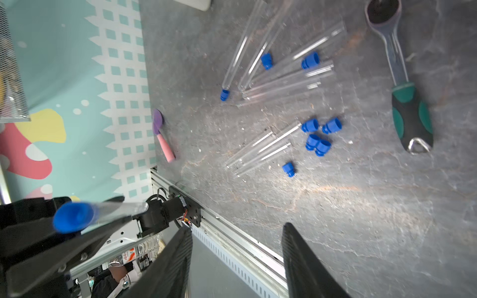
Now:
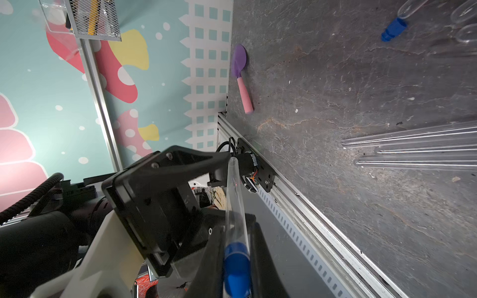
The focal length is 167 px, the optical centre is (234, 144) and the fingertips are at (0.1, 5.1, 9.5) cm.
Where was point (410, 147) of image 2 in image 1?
[250, 155]
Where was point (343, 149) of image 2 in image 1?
[228, 169]
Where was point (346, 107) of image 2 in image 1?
[221, 140]
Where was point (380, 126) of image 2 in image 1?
[237, 148]
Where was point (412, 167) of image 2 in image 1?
[255, 167]
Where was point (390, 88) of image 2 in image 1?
[234, 125]
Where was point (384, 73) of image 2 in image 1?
[229, 117]
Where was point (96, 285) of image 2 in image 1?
out of view
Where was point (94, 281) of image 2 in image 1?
out of view
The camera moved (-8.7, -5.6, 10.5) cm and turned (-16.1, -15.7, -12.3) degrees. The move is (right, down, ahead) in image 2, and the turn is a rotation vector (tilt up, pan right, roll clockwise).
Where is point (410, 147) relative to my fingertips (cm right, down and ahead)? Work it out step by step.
Match in image 1: (250, 155)
Lens distortion: small
Corrected for the turn = (250, 155) rotated by (16.1, 15.7, 12.3) degrees = (302, 115)
Shift in x = 302 - 410 = -108 px
Pixels from centre = 302 - 234 = 68 px
Depth = (focal length · move right - pixels from centre · move ahead) / shift = (167 · (-8.7) - 68 · 10.5) / (-108) = (-1452.9 - 714) / (-108) = -2166.9 / (-108) = 20.1 cm
Right of the camera = (x - centre x) · depth / focal length = (410 - 234) · 20.1 / 167 = 21.2 cm
Down from the camera = (y - centre y) · depth / focal length = (147 - 144) · 20.1 / 167 = 0.4 cm
From the fingertips = (right, down, depth) - fingertips = (21.2, 0.4, 20.1) - (0.1, 5.1, 9.5) = (21.1, -4.7, 10.6) cm
Between the fingers? no
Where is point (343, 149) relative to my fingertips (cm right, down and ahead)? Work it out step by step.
Match in image 1: (228, 169)
Lens distortion: small
Corrected for the turn = (228, 169) rotated by (16.1, 15.7, 12.3) degrees = (274, 125)
Shift in x = 274 - 343 = -69 px
Pixels from centre = 274 - 234 = 40 px
Depth = (focal length · move right - pixels from centre · move ahead) / shift = (167 · (-8.7) - 40 · 10.5) / (-69) = (-1452.9 - 420) / (-69) = -1872.9 / (-69) = 27.1 cm
Right of the camera = (x - centre x) · depth / focal length = (343 - 234) · 27.1 / 167 = 17.7 cm
Down from the camera = (y - centre y) · depth / focal length = (149 - 144) · 27.1 / 167 = 0.8 cm
From the fingertips = (right, down, depth) - fingertips = (17.7, 0.8, 27.1) - (0.1, 5.1, 9.5) = (17.6, -4.3, 17.6) cm
Between the fingers? no
